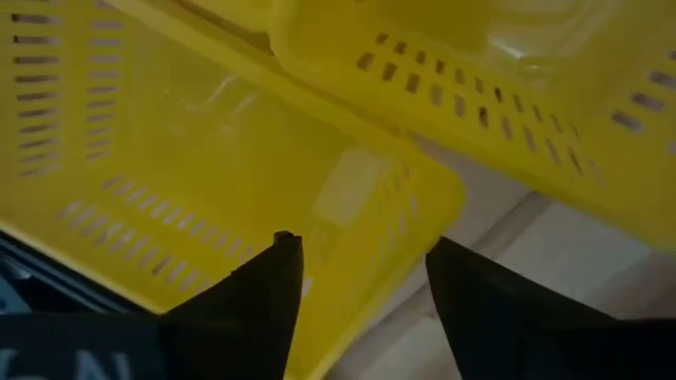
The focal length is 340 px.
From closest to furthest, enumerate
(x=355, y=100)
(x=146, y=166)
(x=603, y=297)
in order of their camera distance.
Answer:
(x=355, y=100) → (x=603, y=297) → (x=146, y=166)

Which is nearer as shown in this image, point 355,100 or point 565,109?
point 355,100

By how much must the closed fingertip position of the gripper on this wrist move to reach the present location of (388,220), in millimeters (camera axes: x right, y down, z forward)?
(7, -10, 12)

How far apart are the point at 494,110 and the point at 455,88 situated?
0.013m

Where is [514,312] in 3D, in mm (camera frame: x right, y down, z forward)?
(33, 22, 64)

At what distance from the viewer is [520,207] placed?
0.140 m

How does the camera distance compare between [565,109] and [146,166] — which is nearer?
[565,109]

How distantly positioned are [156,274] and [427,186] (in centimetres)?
12.3

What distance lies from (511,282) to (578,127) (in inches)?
2.73

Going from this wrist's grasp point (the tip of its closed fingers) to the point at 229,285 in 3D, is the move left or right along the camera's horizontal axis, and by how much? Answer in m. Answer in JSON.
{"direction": "left", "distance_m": 0.033}

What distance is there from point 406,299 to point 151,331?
0.517ft

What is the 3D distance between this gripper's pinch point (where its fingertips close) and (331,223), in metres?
0.056

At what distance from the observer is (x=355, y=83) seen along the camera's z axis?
0.259ft

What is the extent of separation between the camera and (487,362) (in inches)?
2.90

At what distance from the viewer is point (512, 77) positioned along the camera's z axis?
0.117 metres

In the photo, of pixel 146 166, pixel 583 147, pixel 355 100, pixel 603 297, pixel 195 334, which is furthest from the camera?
pixel 146 166

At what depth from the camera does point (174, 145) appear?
0.162m

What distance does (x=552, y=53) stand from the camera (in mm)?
111

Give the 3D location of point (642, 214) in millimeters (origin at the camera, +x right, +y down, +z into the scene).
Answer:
(73, 5, 82)

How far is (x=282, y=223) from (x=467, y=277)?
0.350ft

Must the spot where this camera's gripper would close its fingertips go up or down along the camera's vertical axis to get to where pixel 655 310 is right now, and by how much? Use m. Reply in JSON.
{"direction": "down", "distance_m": 0.032}

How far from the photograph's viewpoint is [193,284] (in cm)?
15.3

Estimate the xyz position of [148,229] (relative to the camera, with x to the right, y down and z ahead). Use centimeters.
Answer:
(-9.1, 1.7, 16.1)

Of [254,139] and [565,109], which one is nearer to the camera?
[565,109]

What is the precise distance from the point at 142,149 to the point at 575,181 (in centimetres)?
17.8

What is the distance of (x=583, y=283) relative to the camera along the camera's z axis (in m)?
0.149

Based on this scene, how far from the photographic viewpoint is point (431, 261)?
102 mm
